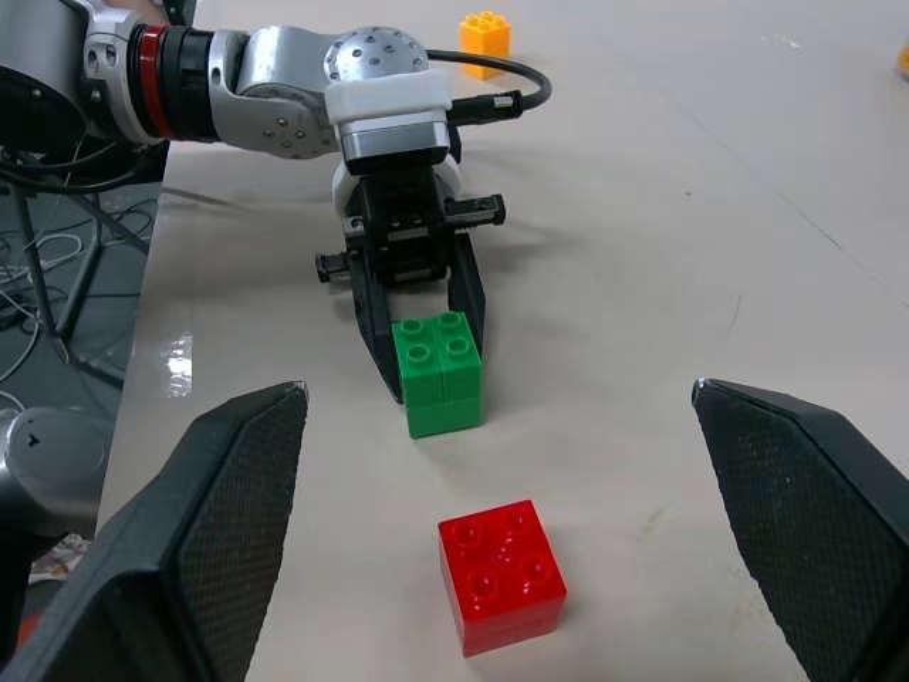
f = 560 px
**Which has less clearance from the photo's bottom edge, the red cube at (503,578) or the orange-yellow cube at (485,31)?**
the red cube

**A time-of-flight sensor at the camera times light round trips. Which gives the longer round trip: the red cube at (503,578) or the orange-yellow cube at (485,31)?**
the orange-yellow cube

